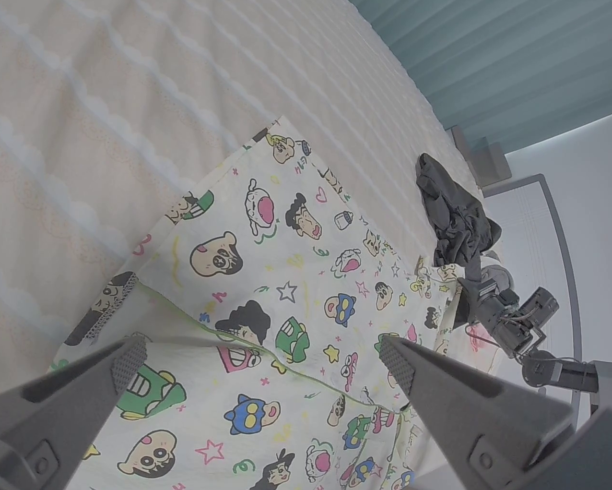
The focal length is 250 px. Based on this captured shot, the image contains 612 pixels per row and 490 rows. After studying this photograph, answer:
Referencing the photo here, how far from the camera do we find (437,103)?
4.458 ft

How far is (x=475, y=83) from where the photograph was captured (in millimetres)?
1161

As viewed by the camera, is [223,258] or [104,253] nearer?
[104,253]

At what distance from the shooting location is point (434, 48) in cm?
105.4

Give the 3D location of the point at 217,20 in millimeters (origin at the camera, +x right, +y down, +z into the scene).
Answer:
(-115, -320, 255)

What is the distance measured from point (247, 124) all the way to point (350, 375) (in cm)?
32.9

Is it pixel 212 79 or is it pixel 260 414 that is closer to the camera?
pixel 260 414

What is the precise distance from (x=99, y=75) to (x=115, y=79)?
0.02m

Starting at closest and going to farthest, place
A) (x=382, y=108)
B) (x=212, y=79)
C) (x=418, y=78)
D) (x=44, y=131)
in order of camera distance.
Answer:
(x=44, y=131), (x=212, y=79), (x=382, y=108), (x=418, y=78)

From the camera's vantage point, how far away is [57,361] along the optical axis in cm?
10.2

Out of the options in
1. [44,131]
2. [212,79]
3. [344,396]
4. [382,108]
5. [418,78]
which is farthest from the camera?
[418,78]

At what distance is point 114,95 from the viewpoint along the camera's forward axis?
0.509 feet

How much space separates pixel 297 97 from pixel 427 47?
1.30 meters

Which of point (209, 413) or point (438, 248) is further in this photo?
point (438, 248)

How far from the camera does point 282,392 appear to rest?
22.2 centimetres

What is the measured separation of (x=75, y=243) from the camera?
128 millimetres

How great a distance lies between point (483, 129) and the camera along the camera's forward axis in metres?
1.47

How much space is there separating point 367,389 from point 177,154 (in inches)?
14.33

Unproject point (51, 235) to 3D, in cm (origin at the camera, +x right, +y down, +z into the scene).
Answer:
(-17.2, -0.1, 11.6)

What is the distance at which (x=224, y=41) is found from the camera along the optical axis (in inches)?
10.16

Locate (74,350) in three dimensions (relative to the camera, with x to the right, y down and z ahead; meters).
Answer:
(-0.140, 0.071, 0.109)

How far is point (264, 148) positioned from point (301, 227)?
0.10 metres

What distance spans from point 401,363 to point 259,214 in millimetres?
190
